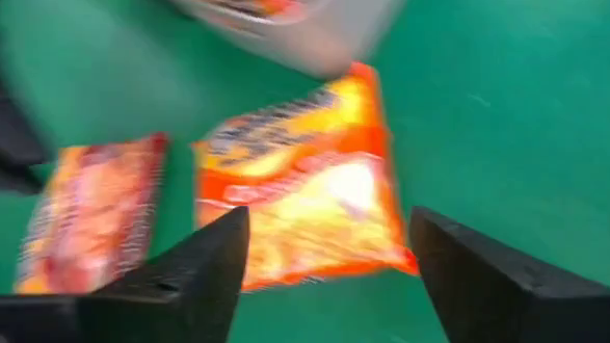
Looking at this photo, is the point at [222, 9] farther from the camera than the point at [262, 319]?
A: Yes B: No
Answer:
B
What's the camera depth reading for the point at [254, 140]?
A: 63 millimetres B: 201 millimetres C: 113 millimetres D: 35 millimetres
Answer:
B
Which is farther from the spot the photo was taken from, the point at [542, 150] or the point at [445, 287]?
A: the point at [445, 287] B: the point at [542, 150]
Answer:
B
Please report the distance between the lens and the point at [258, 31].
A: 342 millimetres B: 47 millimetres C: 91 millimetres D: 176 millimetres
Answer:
D
